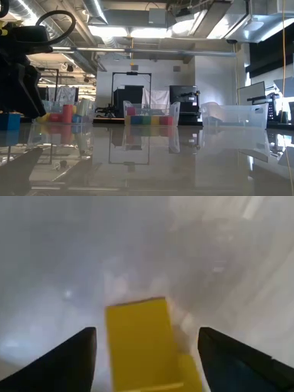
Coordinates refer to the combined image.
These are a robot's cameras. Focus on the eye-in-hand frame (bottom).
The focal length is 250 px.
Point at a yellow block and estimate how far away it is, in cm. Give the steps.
Position in the image: (140, 343)
Edges: (136, 303), (148, 389)
Apparent span = sqrt((148 - 136)**2 + (389 - 303)**2) = 87 px
Actual span ~ 4.0 cm
Distance = focal length * actual span / apparent span = 250 * 4.0 / 87 = 11.5 cm
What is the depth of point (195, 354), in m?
0.134
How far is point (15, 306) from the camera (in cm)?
12.7
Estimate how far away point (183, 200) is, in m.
0.102
